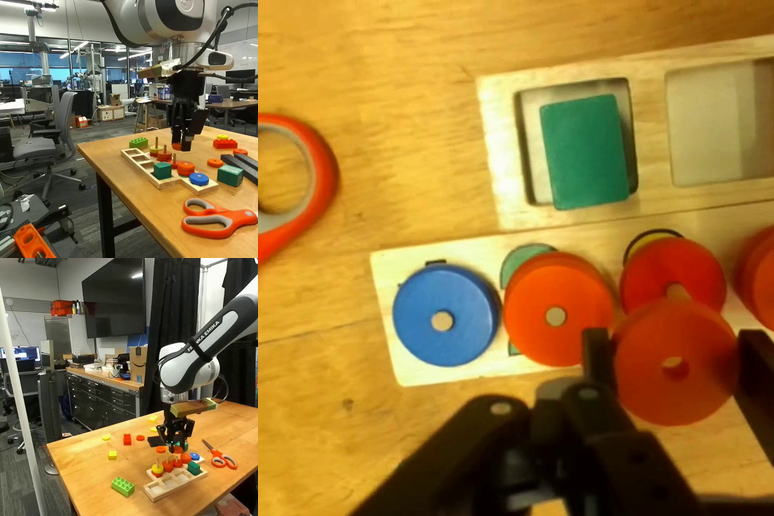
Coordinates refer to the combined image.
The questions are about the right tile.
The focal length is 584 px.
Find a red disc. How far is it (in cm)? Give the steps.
Pixel: (671, 267)
Edge pixels: (621, 275), (723, 274)
Apparent span = √((723 − 621)² + (275 − 274)²) = 102 px
Actual span ≈ 3.5 cm
Depth = focal length × actual span ÷ apparent span = 584 × 3.5 ÷ 102 = 20.0 cm
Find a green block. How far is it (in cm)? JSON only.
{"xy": [584, 151], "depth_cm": 17.9}
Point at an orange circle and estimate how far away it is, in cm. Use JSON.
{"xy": [663, 394], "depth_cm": 16.2}
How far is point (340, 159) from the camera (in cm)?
21.8
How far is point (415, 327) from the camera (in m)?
0.209
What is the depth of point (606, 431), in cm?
10.9
